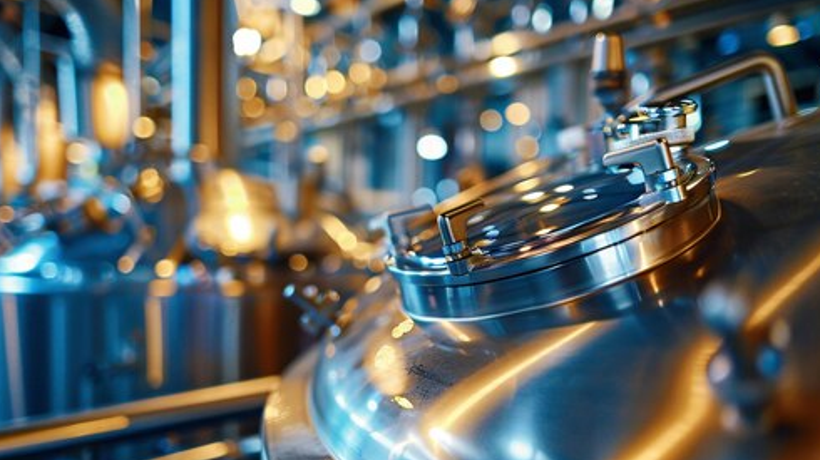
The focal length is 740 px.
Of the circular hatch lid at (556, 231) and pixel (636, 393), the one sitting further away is the circular hatch lid at (556, 231).
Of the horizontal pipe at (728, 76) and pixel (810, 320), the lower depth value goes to pixel (810, 320).
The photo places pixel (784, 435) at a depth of 65.1 cm.
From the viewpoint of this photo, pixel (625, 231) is 83.8 cm away.
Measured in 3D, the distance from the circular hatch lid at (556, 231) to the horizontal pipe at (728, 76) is 59.0 cm.
